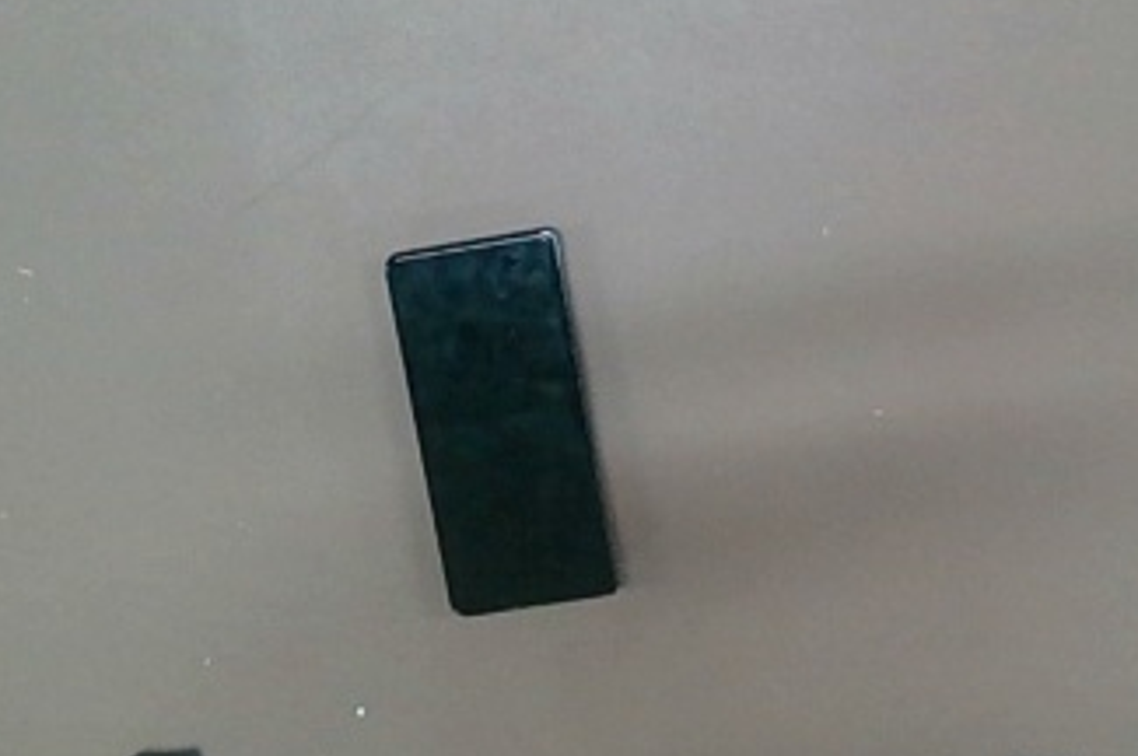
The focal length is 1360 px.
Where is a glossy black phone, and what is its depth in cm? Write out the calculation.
Position in the image: (484, 327)
Edge pixels: (470, 244), (533, 602)
Apparent span = sqrt((533 - 470)^2 + (602 - 244)^2) = 364 px
Physical span ≈ 15.5 cm
Distance = focal length * physical span / apparent span = 1360 * 15.5 / 364 = 57.9 cm
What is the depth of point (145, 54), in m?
0.544
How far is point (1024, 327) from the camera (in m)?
0.572
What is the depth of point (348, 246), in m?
0.559
